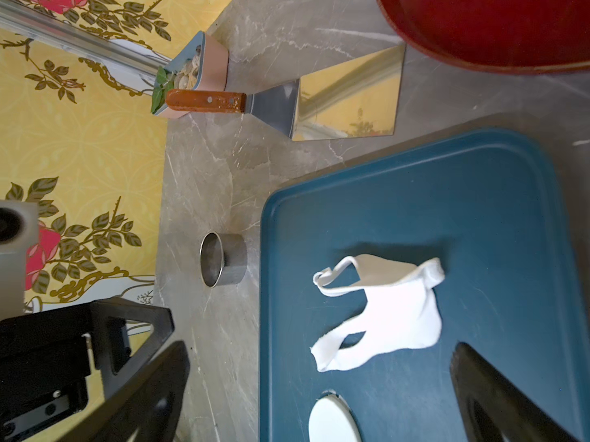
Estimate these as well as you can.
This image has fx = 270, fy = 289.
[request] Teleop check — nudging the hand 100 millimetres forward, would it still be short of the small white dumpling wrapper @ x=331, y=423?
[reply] nope
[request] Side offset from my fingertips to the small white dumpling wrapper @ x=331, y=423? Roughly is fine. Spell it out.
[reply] right thirteen millimetres
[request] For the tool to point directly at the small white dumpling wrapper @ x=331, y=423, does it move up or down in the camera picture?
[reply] down
